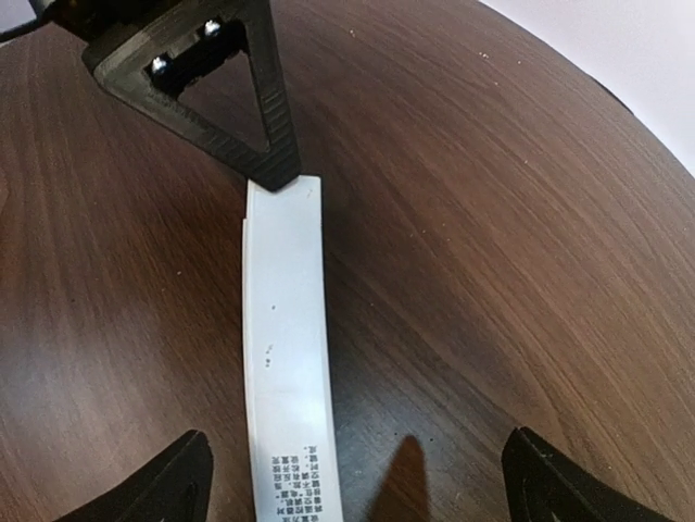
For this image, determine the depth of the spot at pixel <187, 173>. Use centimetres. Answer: 19.1 centimeters
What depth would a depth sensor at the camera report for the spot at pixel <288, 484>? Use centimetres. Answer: 10.3 centimeters
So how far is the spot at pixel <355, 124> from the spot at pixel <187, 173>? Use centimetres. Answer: 11.2 centimeters
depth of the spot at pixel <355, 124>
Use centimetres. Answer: 23.2 centimeters
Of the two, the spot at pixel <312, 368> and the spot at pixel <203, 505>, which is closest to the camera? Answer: the spot at pixel <203, 505>
